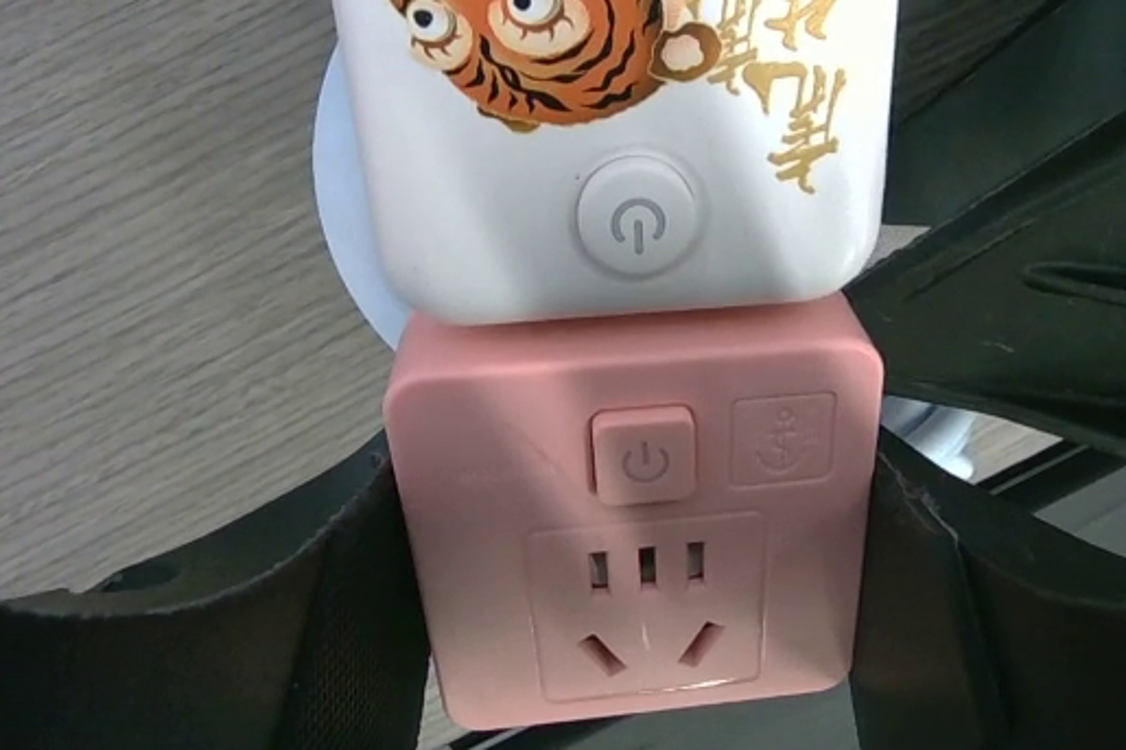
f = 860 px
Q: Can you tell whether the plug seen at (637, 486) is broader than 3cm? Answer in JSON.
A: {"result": true}
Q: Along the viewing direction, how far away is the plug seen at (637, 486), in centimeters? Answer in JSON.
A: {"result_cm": 10.2}
